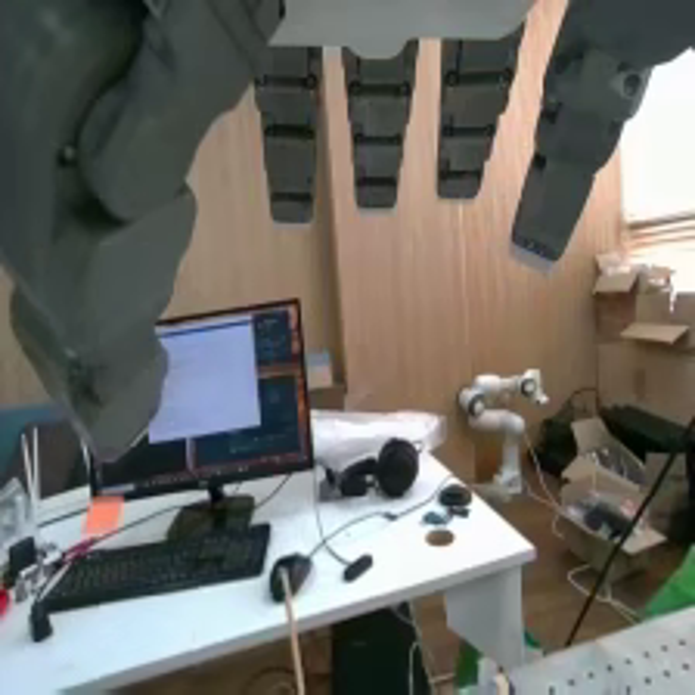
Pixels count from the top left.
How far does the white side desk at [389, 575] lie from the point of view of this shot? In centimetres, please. 78.9 centimetres
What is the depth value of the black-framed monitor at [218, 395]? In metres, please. 1.043 metres
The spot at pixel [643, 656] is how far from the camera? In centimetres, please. 48.3 centimetres
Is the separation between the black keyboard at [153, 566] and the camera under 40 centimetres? no
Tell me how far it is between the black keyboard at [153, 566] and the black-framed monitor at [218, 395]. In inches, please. 12.4 inches
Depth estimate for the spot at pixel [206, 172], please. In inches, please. 102.4 inches
